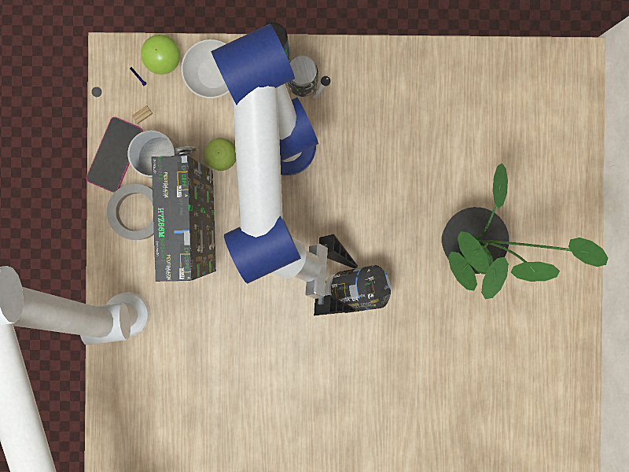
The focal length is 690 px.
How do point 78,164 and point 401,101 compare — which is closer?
point 401,101

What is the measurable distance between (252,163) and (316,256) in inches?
9.14

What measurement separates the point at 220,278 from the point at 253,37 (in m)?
0.552

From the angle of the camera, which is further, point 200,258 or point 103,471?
point 103,471

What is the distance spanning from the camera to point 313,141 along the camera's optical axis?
1166 millimetres

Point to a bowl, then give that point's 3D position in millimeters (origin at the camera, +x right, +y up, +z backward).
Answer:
(204, 70), at (-222, 333, -1381)

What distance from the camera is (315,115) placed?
1385 millimetres

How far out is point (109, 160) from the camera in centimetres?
137.8

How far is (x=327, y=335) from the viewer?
138.7cm

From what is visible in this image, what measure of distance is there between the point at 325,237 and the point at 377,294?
141mm

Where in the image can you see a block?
[141, 114]

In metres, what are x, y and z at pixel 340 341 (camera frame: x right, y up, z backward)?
(0.053, -0.214, -1.387)

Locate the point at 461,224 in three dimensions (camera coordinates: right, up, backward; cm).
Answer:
(27.2, 2.1, -127.4)

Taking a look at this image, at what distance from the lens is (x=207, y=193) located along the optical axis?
1.303 meters

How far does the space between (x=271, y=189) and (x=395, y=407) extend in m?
0.580

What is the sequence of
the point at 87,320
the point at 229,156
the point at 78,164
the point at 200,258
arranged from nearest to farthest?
the point at 87,320 < the point at 200,258 < the point at 229,156 < the point at 78,164

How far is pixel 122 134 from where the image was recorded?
137.7 centimetres

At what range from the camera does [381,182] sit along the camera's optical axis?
1386 millimetres

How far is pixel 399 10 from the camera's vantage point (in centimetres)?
225.6
